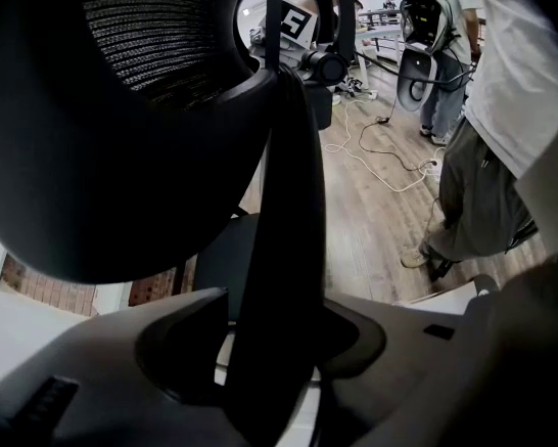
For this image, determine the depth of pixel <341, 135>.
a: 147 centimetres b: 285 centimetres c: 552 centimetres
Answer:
a: 147 centimetres
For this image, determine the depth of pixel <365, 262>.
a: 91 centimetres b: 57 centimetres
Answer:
a: 91 centimetres
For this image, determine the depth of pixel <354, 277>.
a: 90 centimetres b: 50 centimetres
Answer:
a: 90 centimetres
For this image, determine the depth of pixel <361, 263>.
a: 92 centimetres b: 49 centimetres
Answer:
a: 92 centimetres
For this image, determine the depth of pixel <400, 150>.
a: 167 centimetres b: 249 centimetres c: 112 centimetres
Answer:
c: 112 centimetres
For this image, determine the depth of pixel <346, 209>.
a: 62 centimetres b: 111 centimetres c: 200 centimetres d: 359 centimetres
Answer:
b: 111 centimetres
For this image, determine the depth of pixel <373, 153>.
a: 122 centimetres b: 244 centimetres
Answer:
a: 122 centimetres
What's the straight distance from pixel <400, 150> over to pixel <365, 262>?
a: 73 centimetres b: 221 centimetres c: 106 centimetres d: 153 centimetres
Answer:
c: 106 centimetres
